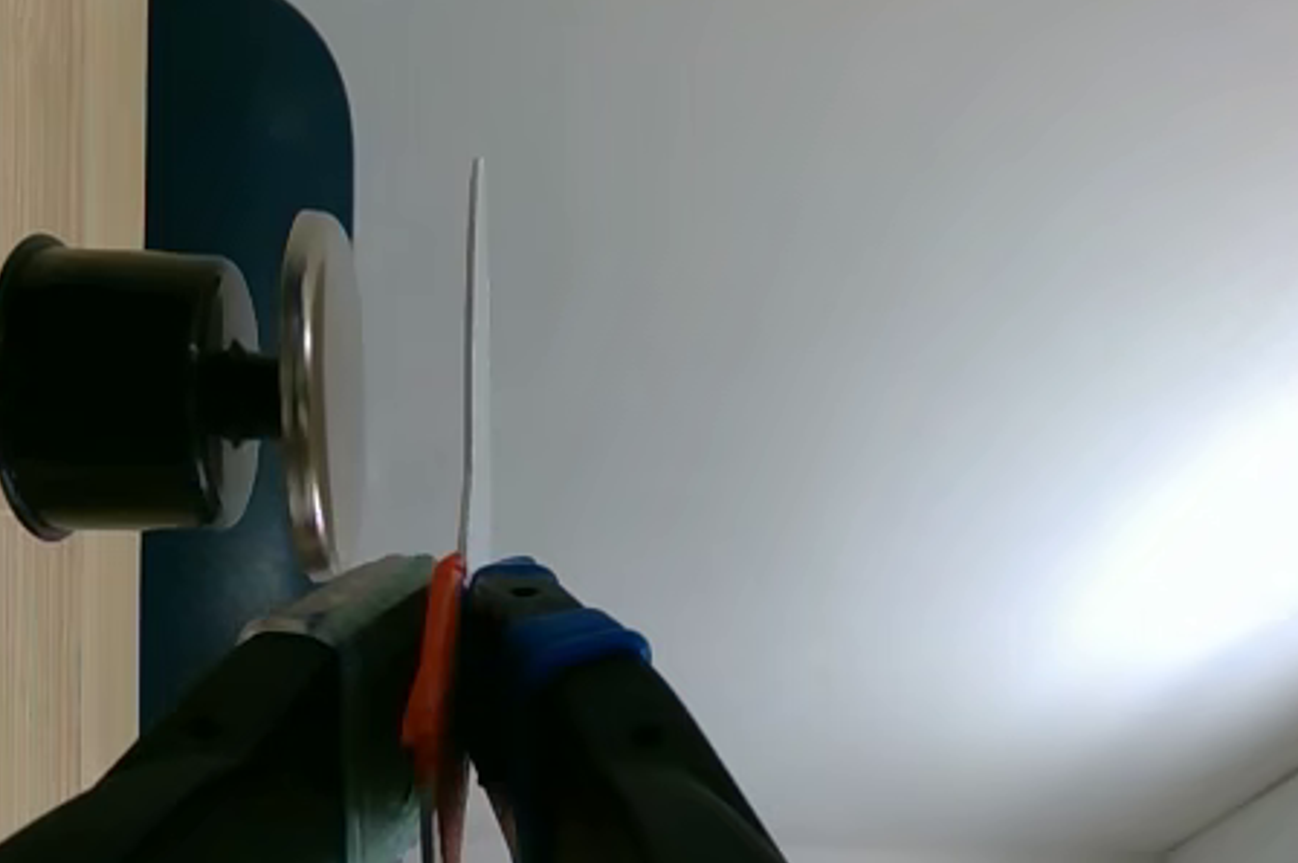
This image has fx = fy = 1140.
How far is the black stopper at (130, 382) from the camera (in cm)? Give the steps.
Actual span ≈ 3.4 cm
Edges: (122, 252), (141, 527)
Apparent span = √((141 - 122)² + (527 - 252)²) = 276 px
Depth = focal length · actual span / apparent span = 1140 · 3.4 / 276 = 14.0 cm
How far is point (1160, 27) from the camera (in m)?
0.977
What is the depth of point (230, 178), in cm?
57.8
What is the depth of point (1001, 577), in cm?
166.6
